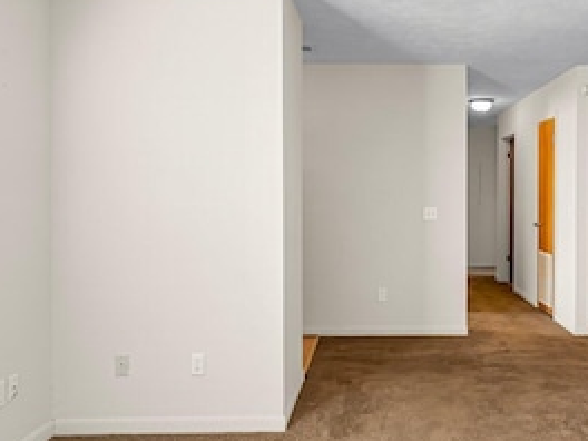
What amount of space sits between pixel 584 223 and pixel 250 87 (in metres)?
3.39

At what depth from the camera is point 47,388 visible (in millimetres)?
3206

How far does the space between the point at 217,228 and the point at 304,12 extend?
4.91 feet

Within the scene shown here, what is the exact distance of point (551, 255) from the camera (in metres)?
5.40

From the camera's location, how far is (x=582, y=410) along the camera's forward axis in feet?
10.1

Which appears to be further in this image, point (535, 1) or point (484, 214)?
point (484, 214)

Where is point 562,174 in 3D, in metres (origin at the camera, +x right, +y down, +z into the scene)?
(2.68, -0.45, 4.99)

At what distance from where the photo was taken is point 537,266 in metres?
5.82

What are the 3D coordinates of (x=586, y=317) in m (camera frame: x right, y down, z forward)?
(2.73, 0.89, 4.67)

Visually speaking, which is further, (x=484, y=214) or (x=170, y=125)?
(x=484, y=214)

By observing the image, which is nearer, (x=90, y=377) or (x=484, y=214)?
(x=90, y=377)

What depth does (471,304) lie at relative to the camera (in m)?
6.28

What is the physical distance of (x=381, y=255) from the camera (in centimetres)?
505

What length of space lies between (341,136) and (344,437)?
286cm

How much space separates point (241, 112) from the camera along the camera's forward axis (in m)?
3.00

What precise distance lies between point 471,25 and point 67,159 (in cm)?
261

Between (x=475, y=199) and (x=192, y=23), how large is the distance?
659 cm

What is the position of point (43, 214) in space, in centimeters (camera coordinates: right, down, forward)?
(-124, -4, 312)

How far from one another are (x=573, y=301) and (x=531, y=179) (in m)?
1.83

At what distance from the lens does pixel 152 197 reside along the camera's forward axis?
122 inches

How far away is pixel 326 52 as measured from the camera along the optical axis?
14.6 ft
